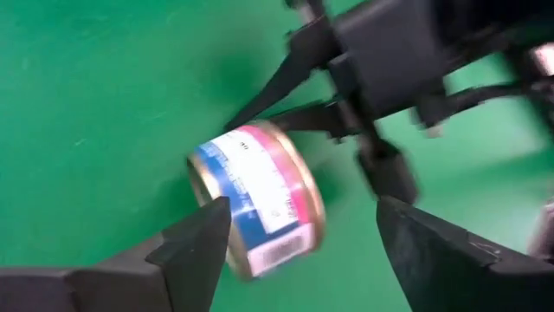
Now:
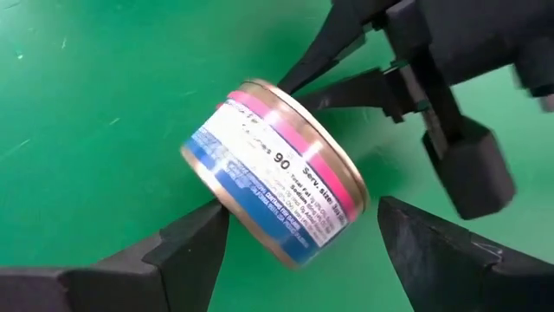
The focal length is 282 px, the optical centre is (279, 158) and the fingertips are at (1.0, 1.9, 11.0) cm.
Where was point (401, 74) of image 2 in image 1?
[338, 107]
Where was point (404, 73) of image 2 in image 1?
[341, 106]
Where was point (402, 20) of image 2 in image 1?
[340, 70]
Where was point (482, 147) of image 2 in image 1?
[397, 163]
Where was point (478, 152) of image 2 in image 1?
[395, 167]
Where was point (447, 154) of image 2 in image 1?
[378, 168]
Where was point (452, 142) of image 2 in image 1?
[380, 158]
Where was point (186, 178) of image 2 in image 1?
[156, 195]
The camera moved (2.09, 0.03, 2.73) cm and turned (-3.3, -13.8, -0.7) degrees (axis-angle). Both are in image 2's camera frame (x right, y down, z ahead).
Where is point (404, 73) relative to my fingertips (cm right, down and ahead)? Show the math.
In image 1: (341, 106)
Lens distortion: small, but there's too little parallax to triangulate reliably
Depth by eye ~ 12.9 cm
Right of the camera = (x - centre x) * depth / focal length = (404 - 279) * 12.9 / 282 = 5.7 cm
Down from the camera = (y - centre y) * depth / focal length = (73 - 158) * 12.9 / 282 = -3.9 cm
From the fingertips = (right, down, depth) - fingertips = (5.7, -3.9, 12.9) - (1.0, 1.9, 11.0) = (4.7, -5.8, 1.9) cm
Between the fingers? no
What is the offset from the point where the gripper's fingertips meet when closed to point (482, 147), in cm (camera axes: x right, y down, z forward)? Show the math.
In image 1: (397, 163)
Lens distortion: small
With the camera's turn undone = (397, 163) rotated by (3.3, 13.8, 0.7) degrees = (488, 148)
Parallax in x = 488 - 482 = 6 px, too small to triangulate
Depth by eye ~ 11.9 cm
Right of the camera = (x - centre x) * depth / focal length = (482 - 279) * 11.9 / 282 = 8.6 cm
Down from the camera = (y - centre y) * depth / focal length = (147 - 158) * 11.9 / 282 = -0.5 cm
From the fingertips = (right, down, depth) - fingertips = (8.6, -0.5, 11.9) - (1.0, 1.9, 11.0) = (7.6, -2.4, 0.9) cm
Between the fingers? no
